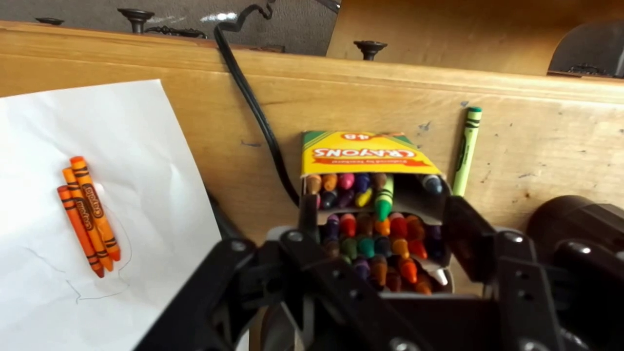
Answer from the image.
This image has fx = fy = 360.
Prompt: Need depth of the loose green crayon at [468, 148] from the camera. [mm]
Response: 261 millimetres.

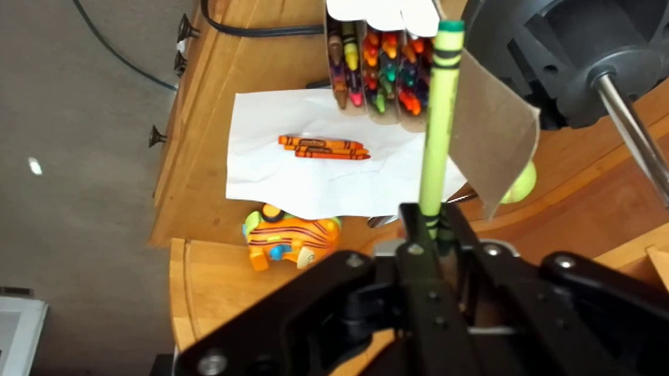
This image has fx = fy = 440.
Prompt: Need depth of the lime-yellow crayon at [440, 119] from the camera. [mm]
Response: 151 millimetres.

